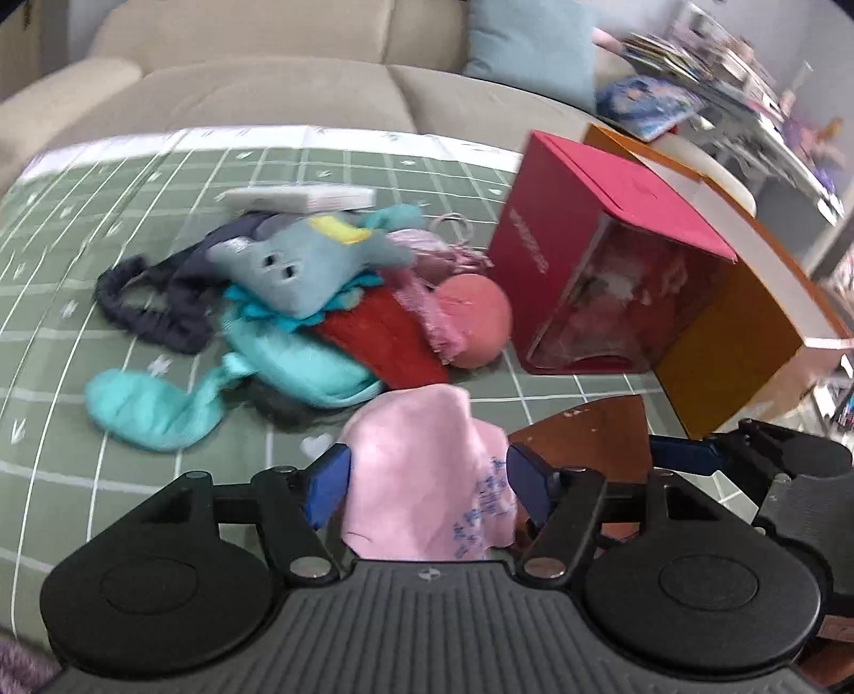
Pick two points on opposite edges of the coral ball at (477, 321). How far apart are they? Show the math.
Real size ≈ 5.0 cm
Opposite edges: (466, 274), (487, 364)
Size in pixels = sqrt((487 - 466)^2 + (364 - 274)^2) = 92 px
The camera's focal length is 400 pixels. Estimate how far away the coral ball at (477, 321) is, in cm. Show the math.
Distance from the camera = focal length * real size / size in pixels = 400 * 5.0 / 92 = 21.7 cm
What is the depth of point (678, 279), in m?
0.21
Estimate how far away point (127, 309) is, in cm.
18.7
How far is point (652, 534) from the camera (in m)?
0.06
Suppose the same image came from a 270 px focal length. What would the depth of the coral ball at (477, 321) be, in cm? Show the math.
Distance from the camera = focal length * real size / size in pixels = 270 * 5.0 / 92 = 14.7 cm
